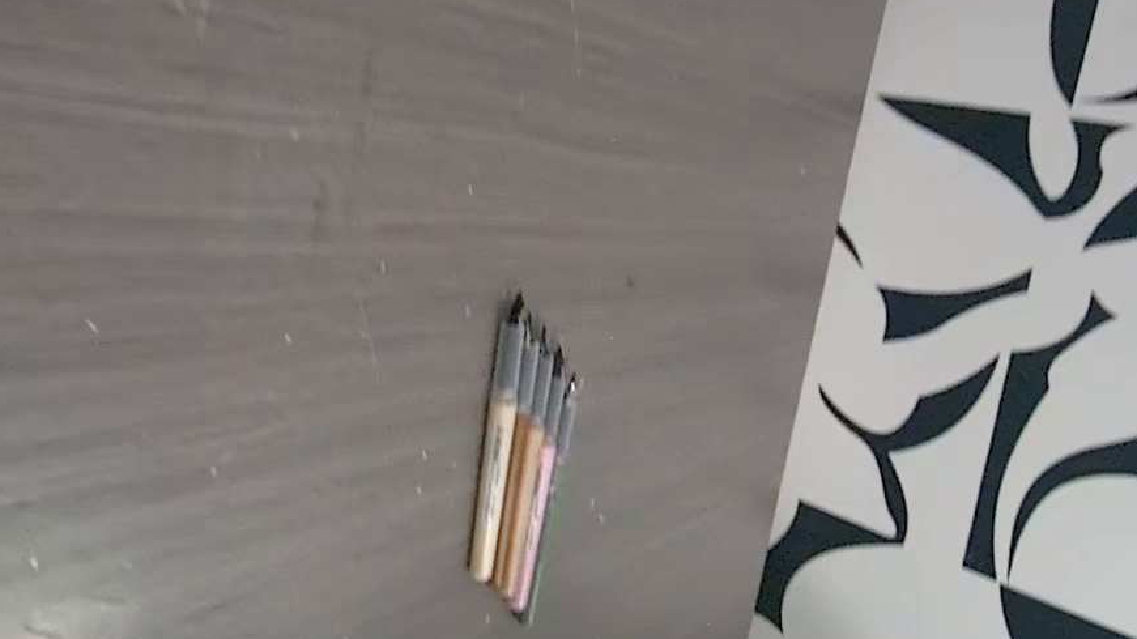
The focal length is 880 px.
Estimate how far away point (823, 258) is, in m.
0.67
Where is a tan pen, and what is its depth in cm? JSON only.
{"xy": [512, 333], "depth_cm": 37.6}
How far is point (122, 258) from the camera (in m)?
0.24
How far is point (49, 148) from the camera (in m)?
0.22
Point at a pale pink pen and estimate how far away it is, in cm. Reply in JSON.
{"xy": [565, 399], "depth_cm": 41.9}
